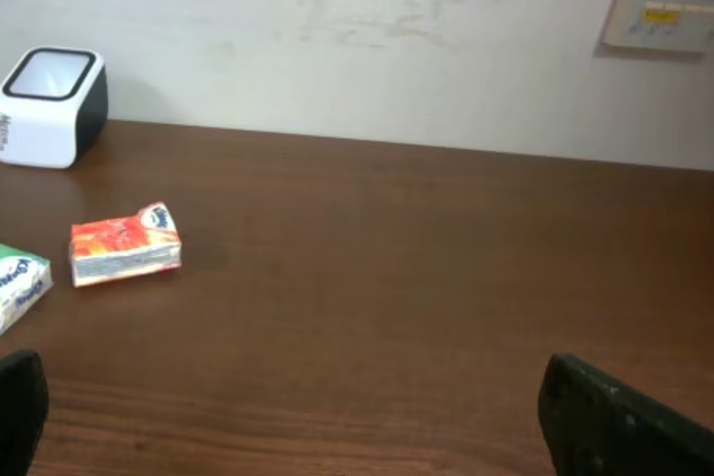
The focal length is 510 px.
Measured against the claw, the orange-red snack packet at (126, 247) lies left.
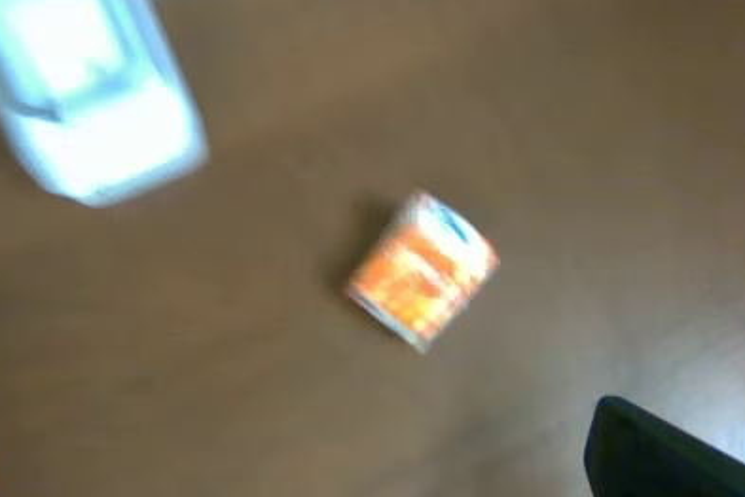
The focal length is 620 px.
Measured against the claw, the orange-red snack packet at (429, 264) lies right.
